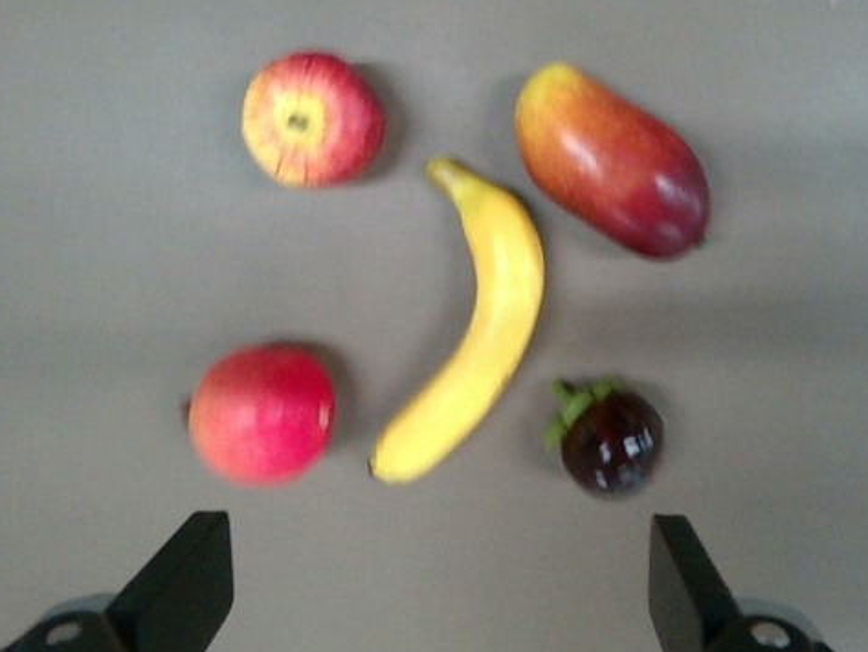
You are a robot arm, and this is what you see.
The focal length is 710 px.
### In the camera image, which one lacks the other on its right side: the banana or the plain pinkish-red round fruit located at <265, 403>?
the banana

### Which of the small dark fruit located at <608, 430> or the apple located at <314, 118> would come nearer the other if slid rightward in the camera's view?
the apple

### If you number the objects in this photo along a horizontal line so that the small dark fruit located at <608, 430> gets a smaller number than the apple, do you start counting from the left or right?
right

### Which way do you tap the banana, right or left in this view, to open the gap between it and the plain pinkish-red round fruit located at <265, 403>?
right

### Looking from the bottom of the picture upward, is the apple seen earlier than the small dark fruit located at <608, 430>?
no

